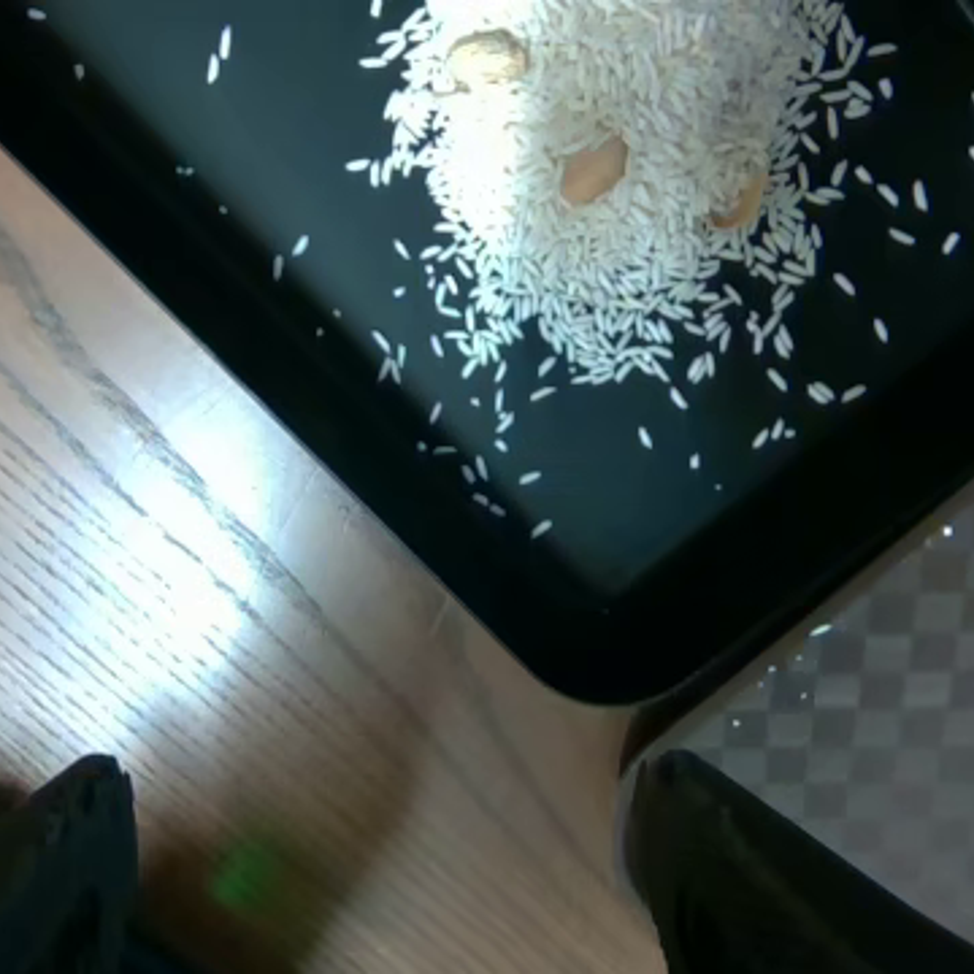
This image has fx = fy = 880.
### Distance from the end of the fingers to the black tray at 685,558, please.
17.1 centimeters

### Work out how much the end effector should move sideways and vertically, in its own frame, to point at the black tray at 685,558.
right 8.5 centimeters, then down 5.2 centimeters

